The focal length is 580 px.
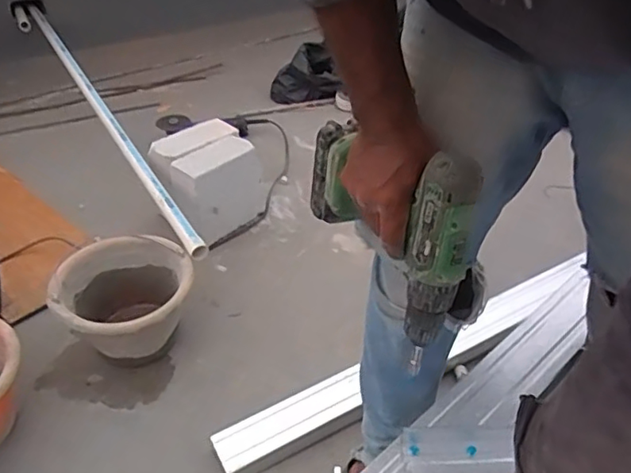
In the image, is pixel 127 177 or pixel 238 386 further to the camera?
pixel 127 177

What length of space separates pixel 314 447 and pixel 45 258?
78.0 centimetres

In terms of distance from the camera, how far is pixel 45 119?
1754 millimetres

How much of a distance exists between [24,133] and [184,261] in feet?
3.07

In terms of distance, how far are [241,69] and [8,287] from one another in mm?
1232

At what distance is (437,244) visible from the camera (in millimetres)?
508

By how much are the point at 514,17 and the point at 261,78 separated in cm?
192.5

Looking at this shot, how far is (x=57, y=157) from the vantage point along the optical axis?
1611 millimetres

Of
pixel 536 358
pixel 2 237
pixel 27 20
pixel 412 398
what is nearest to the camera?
pixel 536 358

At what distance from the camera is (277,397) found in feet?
3.32

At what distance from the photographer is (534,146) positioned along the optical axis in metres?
0.64

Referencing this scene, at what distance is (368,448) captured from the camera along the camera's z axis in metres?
0.86

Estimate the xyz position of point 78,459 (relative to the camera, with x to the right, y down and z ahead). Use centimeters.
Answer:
(-38.9, 36.6, 94.7)

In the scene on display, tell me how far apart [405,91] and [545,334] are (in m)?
0.40

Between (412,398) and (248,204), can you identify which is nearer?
(412,398)

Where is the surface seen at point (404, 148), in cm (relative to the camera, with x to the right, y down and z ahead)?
(8.2, -8.1, 53.1)

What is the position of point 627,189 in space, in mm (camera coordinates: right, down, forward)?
(306, -46, 565)

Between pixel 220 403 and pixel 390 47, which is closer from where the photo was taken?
pixel 390 47

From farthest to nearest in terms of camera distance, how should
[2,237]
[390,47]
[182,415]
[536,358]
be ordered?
1. [2,237]
2. [182,415]
3. [536,358]
4. [390,47]

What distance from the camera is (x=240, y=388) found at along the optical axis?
3.406ft

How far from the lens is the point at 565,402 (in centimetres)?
35.4

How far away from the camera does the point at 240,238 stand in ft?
4.52
